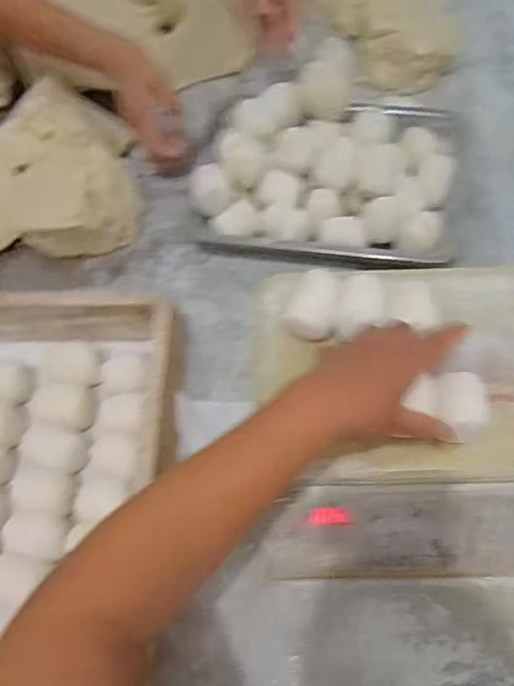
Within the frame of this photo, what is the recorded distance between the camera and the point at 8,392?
61.7 centimetres

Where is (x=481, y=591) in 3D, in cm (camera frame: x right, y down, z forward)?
(22.6, 24.8, 44.5)

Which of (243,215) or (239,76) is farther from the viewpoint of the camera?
(239,76)

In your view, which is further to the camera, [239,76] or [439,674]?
[239,76]

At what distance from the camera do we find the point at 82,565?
28.2cm

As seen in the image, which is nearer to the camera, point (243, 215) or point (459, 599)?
point (459, 599)

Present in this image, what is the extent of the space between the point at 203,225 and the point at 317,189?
0.151 meters

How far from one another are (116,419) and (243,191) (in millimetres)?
332

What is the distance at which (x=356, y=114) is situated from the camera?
0.770 metres

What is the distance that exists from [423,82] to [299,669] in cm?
88.3

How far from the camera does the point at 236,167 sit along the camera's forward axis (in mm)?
732

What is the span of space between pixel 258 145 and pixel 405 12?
0.342 metres

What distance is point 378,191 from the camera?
725 mm

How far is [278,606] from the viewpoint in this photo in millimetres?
470

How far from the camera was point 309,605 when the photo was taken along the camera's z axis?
18.46 inches

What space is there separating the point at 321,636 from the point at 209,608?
0.385 feet

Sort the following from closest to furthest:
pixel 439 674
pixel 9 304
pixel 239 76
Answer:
pixel 439 674, pixel 9 304, pixel 239 76

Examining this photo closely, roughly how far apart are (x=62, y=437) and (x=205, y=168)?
1.207 ft

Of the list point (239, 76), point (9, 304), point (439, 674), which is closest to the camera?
point (439, 674)

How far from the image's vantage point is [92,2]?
37.46 inches

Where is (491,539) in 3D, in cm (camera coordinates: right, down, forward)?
(23.1, 19.3, 45.0)

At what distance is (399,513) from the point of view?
449 millimetres

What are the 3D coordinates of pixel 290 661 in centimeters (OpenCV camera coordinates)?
(3.3, 31.5, 44.1)
